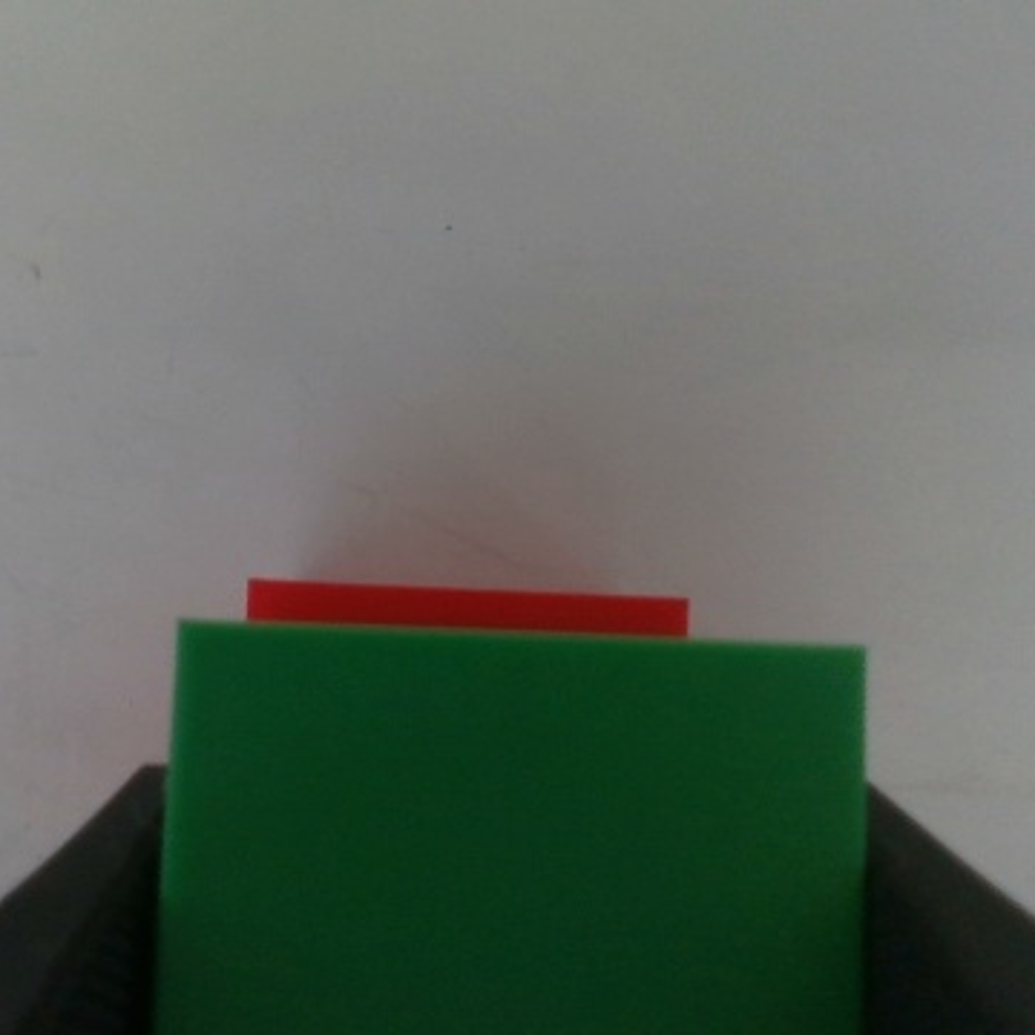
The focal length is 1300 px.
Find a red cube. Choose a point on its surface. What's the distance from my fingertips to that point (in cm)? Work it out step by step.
Where the fingertips would meet: pixel (484, 861), depth: about 11.9 cm
Red cube: pixel (470, 608), depth: about 19.3 cm
Ahead = object depth - fingertip depth = 19.3 - 11.9 = 7.4 cm
Right of the fingertips: about 0.2 cm
Down from the fingertips: about -1.8 cm
Total distance = sqrt(ahead^2 + right^2 + down^2) = sqrt(7.4^2 + 0.2^2 + (-1.8)^2) = 7.6 cm
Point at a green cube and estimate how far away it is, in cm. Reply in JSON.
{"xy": [510, 820], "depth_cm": 10.4}
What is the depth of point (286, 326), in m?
0.200
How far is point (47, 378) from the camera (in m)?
0.200
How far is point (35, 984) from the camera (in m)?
0.078
